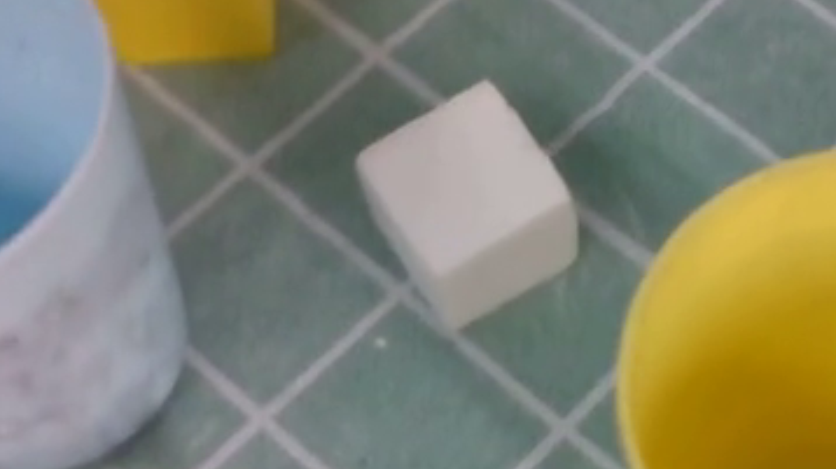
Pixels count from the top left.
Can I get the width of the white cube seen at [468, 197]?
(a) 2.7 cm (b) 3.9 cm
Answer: b
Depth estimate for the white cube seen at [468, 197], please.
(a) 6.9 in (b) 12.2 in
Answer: b
